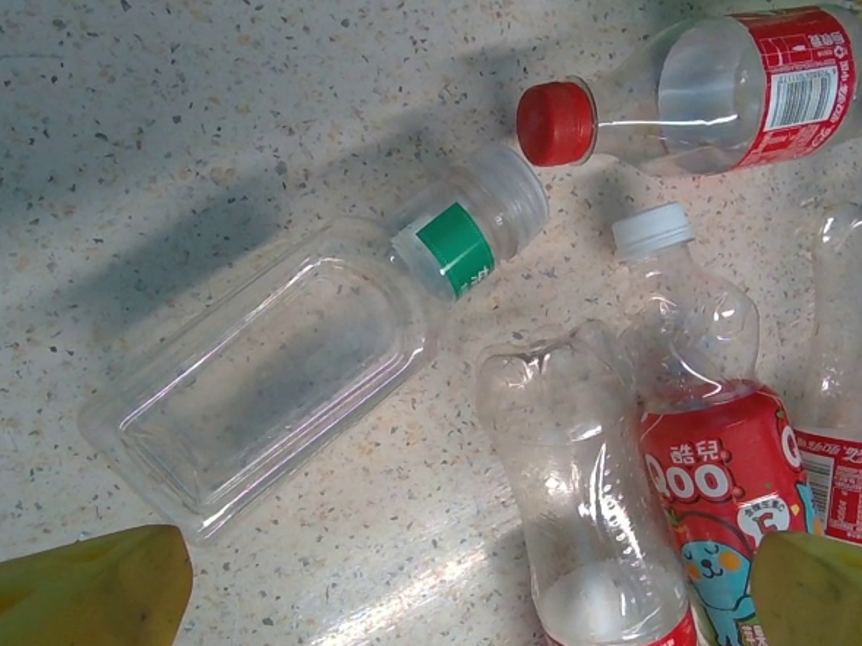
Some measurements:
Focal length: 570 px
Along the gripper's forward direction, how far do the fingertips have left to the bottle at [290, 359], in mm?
approximately 128 millimetres

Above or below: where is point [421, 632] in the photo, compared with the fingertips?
below

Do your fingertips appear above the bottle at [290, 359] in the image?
no

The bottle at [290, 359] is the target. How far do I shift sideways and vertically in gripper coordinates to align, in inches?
2.8 inches left, then 1.2 inches down

